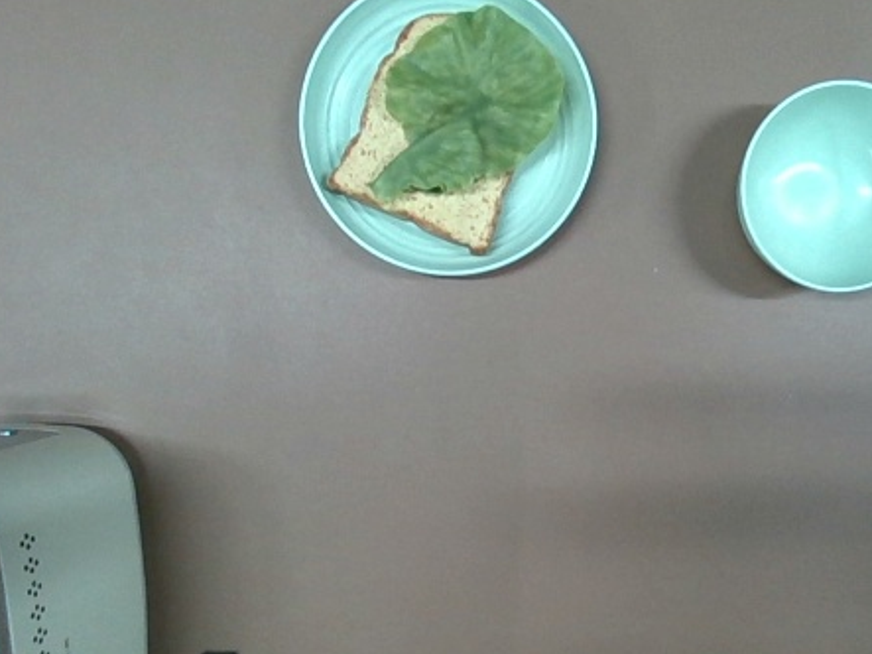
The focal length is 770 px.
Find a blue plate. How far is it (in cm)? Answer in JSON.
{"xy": [546, 188], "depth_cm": 53.3}
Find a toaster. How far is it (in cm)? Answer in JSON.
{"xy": [12, 591], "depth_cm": 39.3}
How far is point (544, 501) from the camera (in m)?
0.562
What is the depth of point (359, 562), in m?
0.562
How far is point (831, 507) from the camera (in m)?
0.572
